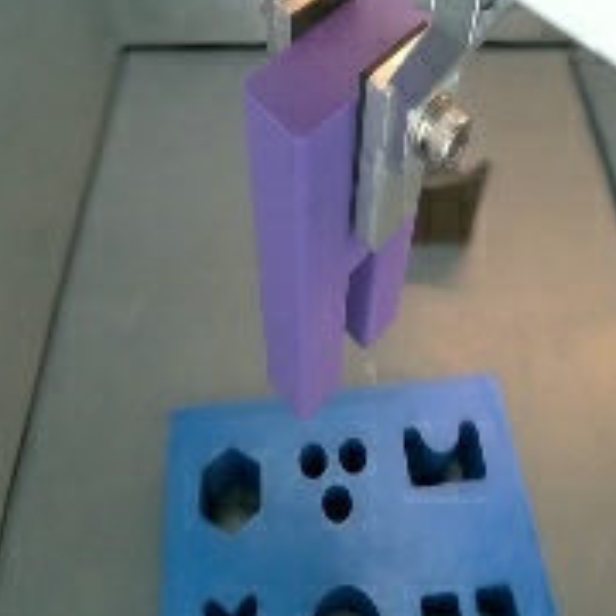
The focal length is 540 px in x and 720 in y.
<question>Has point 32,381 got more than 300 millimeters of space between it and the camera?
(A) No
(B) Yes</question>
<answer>(B) Yes</answer>
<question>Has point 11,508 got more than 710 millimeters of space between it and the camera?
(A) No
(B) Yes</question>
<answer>(A) No</answer>
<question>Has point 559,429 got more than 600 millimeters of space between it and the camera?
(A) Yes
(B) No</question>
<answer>(B) No</answer>
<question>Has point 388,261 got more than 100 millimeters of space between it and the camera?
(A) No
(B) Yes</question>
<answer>(B) Yes</answer>
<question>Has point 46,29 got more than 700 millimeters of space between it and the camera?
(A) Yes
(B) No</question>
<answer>(B) No</answer>
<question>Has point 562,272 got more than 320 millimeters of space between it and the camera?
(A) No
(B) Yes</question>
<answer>(B) Yes</answer>
